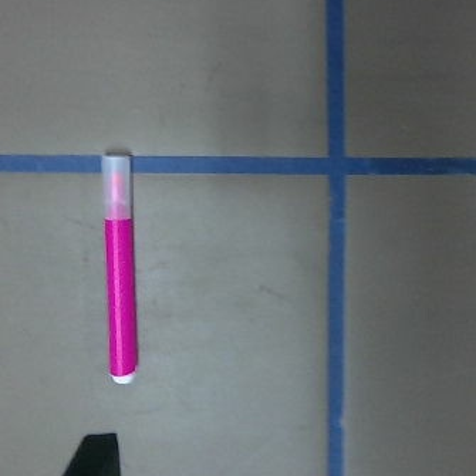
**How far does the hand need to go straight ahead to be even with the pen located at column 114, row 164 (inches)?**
8.7

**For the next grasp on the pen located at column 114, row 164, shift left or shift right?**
left

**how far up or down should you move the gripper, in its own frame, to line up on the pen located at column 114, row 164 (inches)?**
up: 2.3

